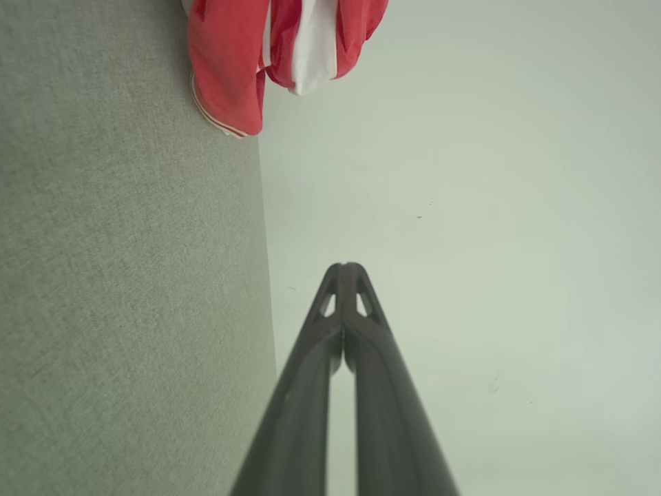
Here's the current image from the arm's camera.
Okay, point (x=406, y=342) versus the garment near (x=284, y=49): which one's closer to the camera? garment near (x=284, y=49)
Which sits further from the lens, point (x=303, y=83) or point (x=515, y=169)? point (x=515, y=169)
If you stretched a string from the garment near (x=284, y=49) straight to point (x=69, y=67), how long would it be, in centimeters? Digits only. 10.1
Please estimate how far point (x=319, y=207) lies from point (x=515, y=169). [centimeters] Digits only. 33.0
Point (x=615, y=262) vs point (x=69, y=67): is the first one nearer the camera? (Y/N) N.
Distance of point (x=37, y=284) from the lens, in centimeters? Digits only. 12.2
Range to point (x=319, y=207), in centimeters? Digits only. 60.0
